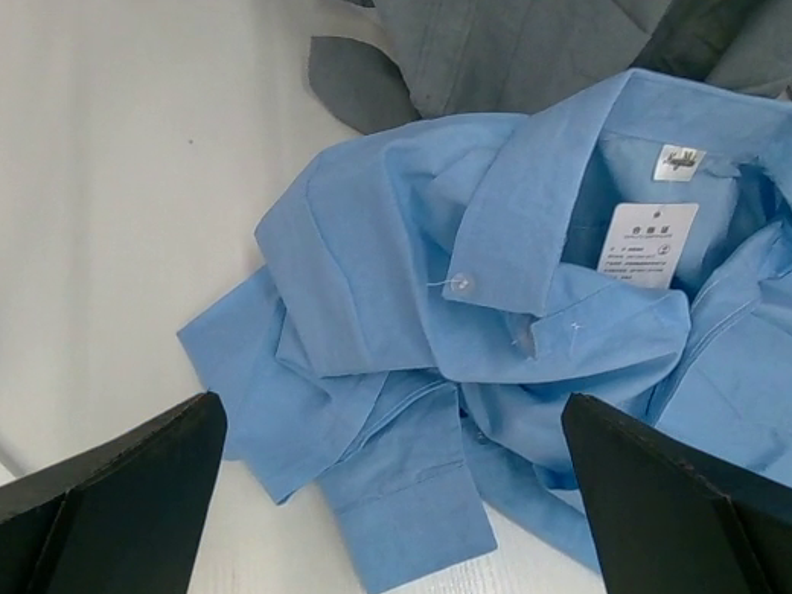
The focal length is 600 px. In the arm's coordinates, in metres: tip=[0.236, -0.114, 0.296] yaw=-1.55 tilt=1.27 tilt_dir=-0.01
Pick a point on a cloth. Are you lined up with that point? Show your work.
Cloth: pixel (399, 360)
Where the gripper would land, going straight down: (360, 520)
Gap right in the image ≈ 0.017 m
Gap up in the image ≈ 0.078 m
Image right, in the arm's axes = (cos(yaw), sin(yaw)) = (cos(-1.55), sin(-1.55)) = (0.021, -1.000)
Image up, in the arm's axes = (-sin(yaw), cos(yaw)) = (1.000, 0.021)
Move = gap right · image right + gap up · image up = 0.017 · (0.021, -1.000) + 0.078 · (1.000, 0.021) = (0.078, -0.015) m
Goal = tip + move = (0.236, -0.114) + (0.078, -0.015) = (0.314, -0.129) m
Distance to move = √(0.078² + (-0.015)²) = 0.079 m
Lined up (within 0.02 m)? 0.079 ≥ 0.02, so no
